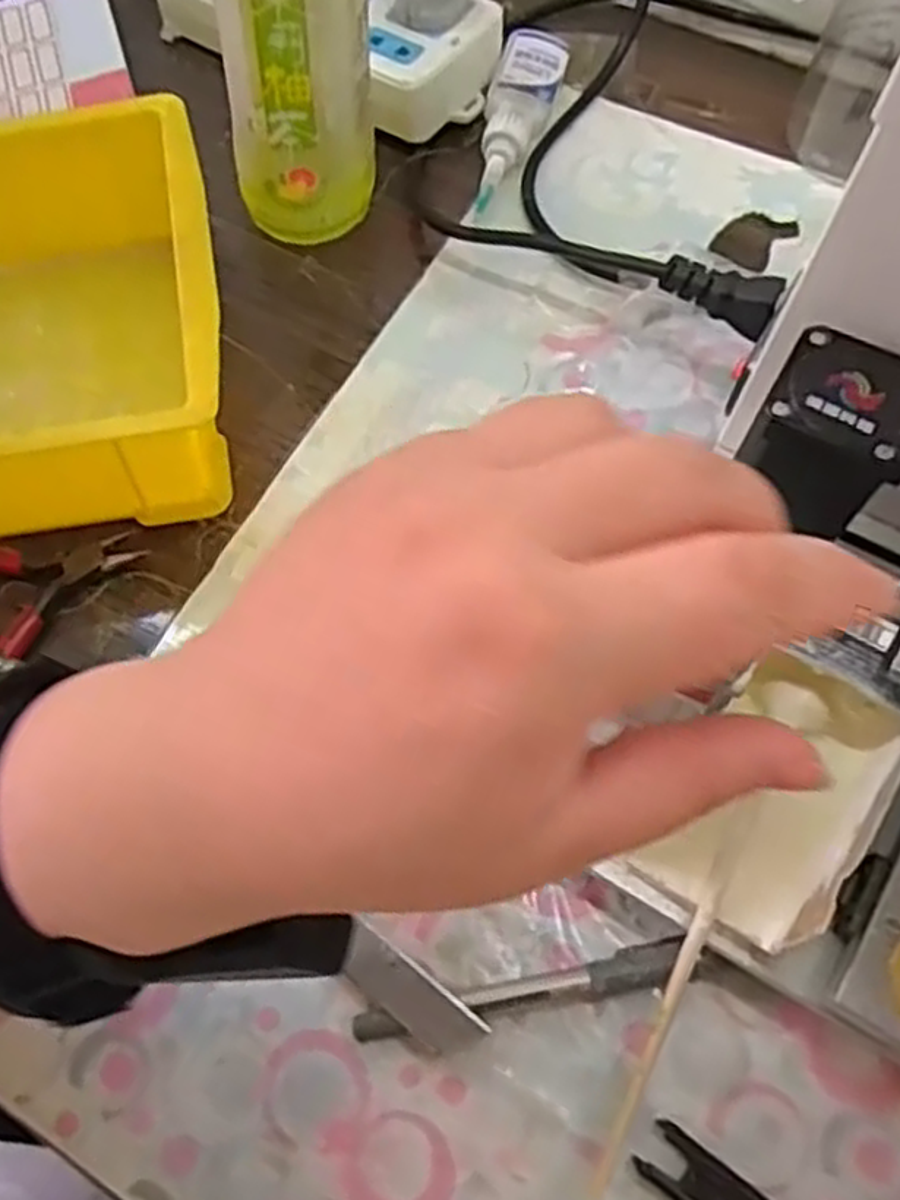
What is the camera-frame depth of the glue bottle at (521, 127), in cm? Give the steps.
Edge pixels: (540, 30), (480, 212)
Real span parallel to the image plane ≈ 9.6 cm
Apparent span = √((540 - 480)² + (212 - 30)²) = 192 px
Focal length ≈ 980 px
Distance from the camera = focal length × real span / apparent span = 980 × 9.6 / 192 = 49.0 cm
